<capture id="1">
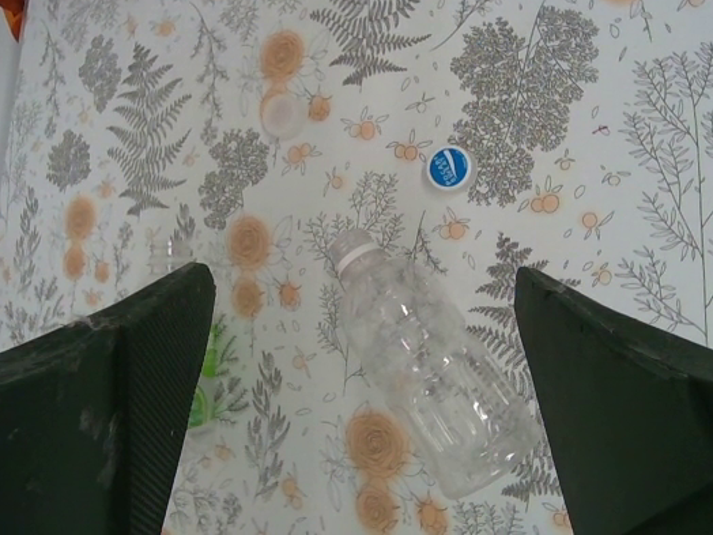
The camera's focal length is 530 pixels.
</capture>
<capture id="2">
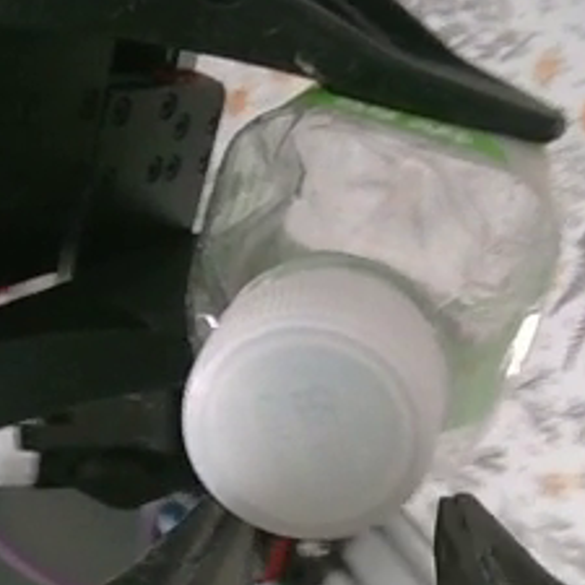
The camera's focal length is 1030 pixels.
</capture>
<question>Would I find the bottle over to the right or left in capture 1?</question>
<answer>right</answer>
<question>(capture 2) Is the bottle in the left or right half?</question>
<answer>right</answer>
